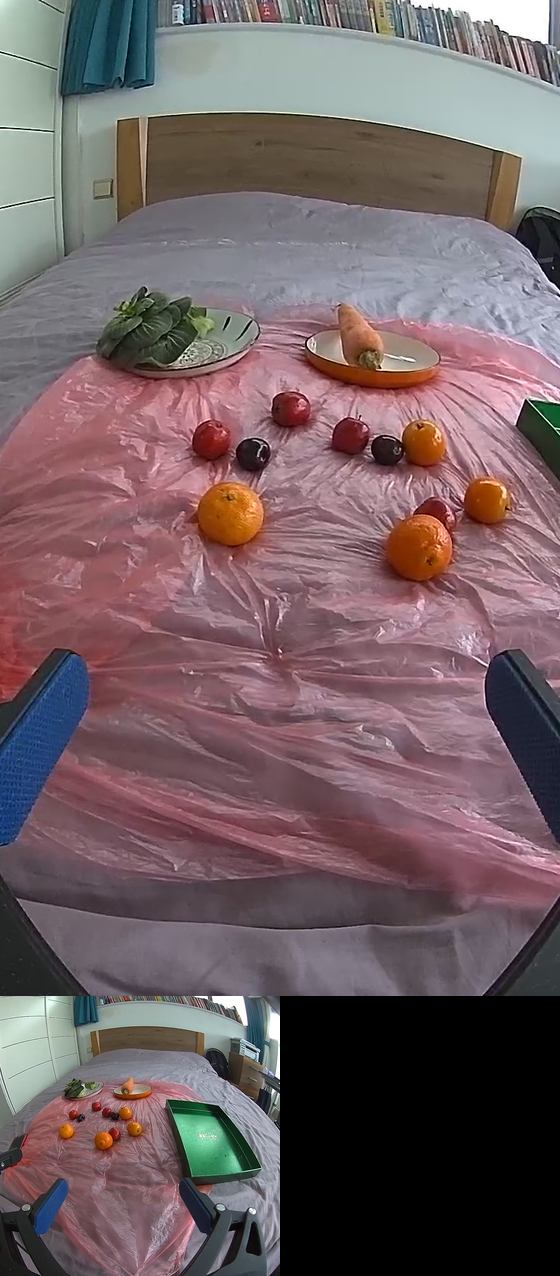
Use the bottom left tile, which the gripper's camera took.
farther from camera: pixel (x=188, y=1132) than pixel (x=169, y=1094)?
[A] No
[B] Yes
[A] No
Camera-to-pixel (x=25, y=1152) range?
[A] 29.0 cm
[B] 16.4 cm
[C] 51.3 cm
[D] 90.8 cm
[A] 29.0 cm
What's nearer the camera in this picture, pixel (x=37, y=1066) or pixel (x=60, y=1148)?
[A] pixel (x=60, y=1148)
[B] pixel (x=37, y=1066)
[A] pixel (x=60, y=1148)
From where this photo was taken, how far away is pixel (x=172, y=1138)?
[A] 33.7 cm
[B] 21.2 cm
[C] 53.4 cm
[A] 33.7 cm
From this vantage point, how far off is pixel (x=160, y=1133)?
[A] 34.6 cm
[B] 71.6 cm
[A] 34.6 cm
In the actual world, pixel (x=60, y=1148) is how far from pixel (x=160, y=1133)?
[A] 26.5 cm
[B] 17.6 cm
[A] 26.5 cm
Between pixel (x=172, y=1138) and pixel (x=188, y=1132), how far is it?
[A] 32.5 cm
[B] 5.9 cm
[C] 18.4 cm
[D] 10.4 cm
[B] 5.9 cm
